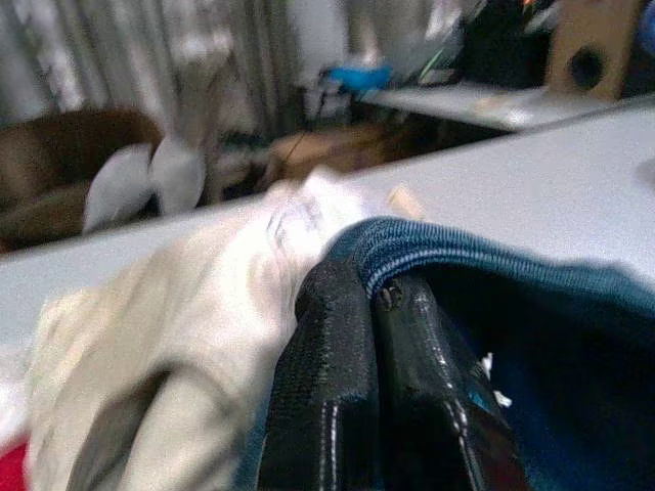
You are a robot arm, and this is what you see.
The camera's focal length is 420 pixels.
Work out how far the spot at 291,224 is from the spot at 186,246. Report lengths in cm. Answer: 6.6
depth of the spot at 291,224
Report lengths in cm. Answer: 24.0
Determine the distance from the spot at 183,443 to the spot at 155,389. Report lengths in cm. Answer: 2.6
